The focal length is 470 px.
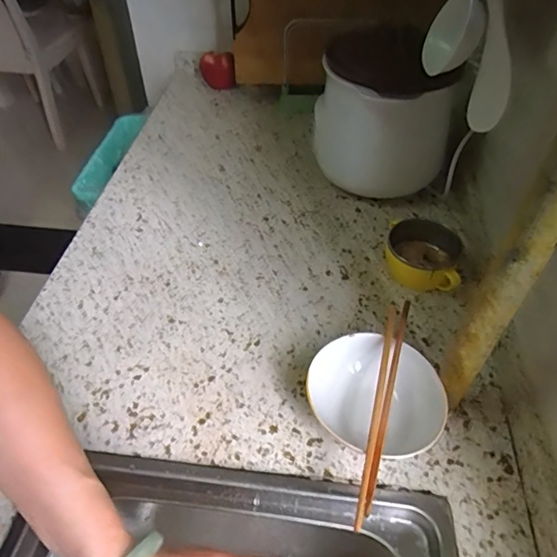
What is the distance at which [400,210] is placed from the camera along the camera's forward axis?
0.745 meters

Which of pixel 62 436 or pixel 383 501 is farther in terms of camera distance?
pixel 383 501

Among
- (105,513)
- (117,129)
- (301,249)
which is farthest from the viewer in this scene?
(117,129)

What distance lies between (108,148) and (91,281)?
465mm

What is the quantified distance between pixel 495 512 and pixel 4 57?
2.301 metres

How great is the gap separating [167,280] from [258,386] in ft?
0.681

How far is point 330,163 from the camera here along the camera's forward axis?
2.508 ft

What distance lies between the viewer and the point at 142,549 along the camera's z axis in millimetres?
327

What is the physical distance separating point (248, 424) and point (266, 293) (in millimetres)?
186

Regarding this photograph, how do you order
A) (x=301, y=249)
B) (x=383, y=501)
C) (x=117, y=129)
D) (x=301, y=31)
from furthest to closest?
(x=117, y=129)
(x=301, y=31)
(x=301, y=249)
(x=383, y=501)

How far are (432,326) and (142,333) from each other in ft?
1.189

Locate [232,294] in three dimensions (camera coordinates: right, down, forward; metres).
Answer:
(-0.061, 0.021, 0.626)

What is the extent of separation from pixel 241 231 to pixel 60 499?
0.455 m

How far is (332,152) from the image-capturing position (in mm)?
744

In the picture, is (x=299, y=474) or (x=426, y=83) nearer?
(x=299, y=474)

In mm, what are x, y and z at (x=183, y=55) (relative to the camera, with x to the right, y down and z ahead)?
(-211, -497, 1046)

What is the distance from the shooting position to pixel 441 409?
18.03 inches

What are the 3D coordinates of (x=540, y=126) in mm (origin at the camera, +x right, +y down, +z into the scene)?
(330, -192, 593)

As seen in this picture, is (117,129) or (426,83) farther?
(117,129)

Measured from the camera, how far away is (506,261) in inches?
13.09

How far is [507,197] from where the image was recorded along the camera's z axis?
652 millimetres

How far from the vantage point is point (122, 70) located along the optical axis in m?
1.995

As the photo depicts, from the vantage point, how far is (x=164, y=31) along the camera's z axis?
1.013 meters
